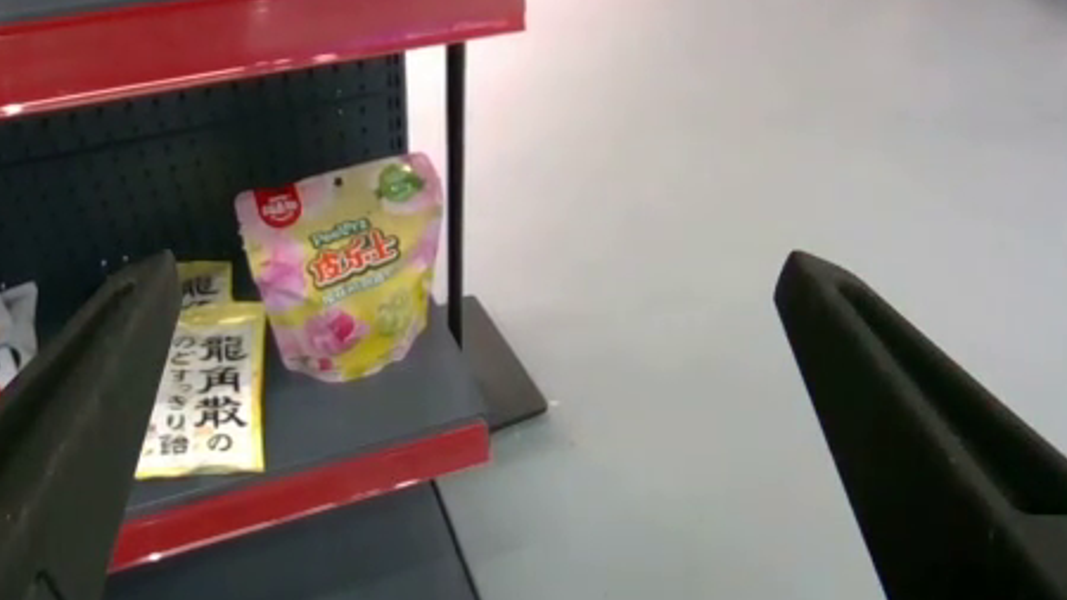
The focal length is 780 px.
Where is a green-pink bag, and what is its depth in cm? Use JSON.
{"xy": [347, 271], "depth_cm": 67.5}
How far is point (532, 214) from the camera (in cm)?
172.7
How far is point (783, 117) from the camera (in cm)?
200.4
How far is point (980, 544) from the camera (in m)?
0.08
